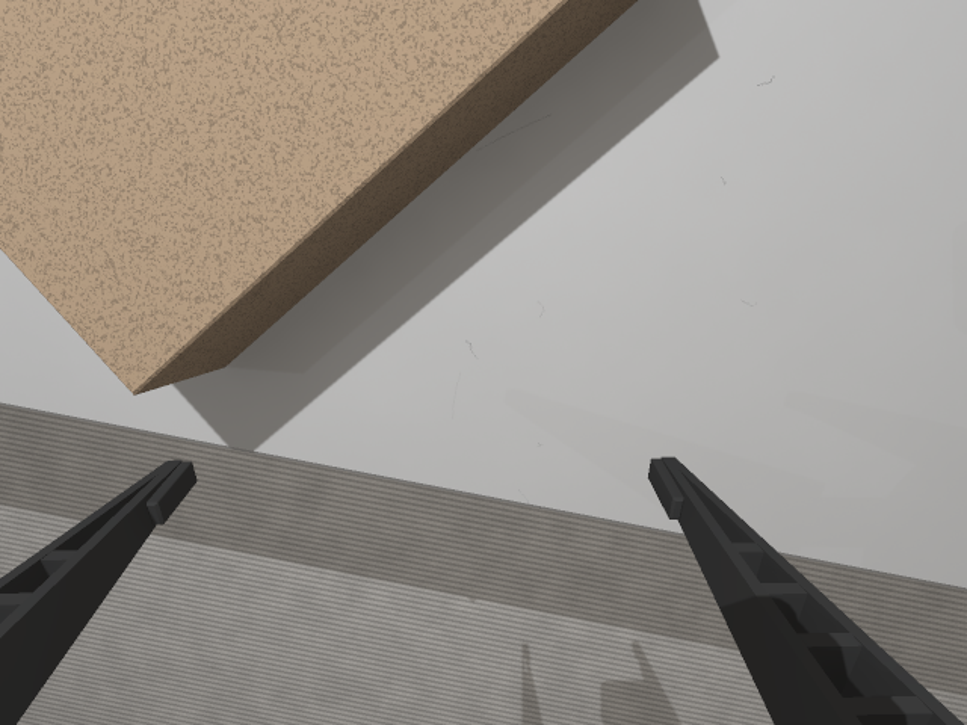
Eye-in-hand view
Right or left: which way to slide the gripper toward point (612,484)?
a) left
b) right
b

Estimate how far point (916,201) sits to the left or right of the gripper tips.
a) left: 7 in
b) right: 7 in
b

Please estimate the fingertips' distance from point (351,61). Answer in inches. Round it.
4 in

